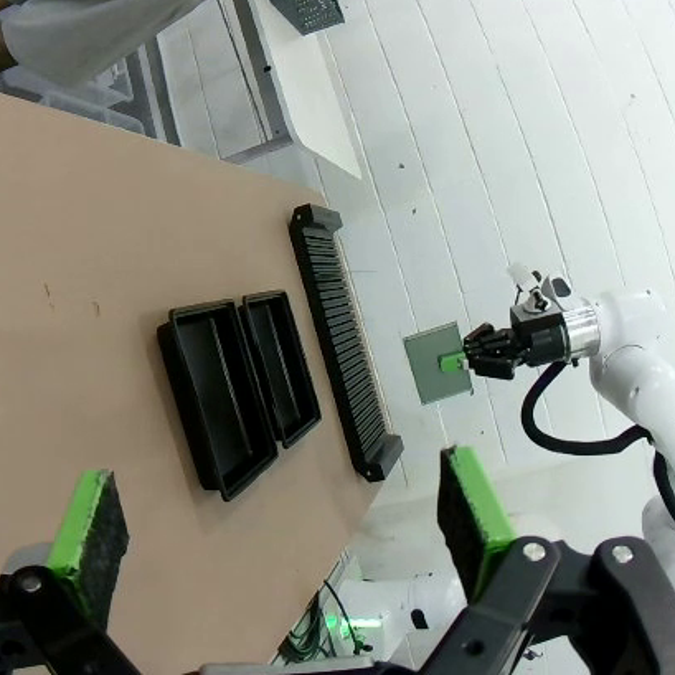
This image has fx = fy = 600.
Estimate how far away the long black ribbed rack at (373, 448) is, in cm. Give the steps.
Real size: about 47.9 cm
Opposite edges: (309, 204), (384, 478)
Size in pixels = sqrt((384 - 309)^2 + (478 - 204)^2) = 284 px
Depth = focal length * real size / size in pixels = 600 * 47.9 / 284 = 101.2 cm
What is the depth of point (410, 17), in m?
2.040
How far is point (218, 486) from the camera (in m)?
0.536
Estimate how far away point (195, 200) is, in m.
0.714
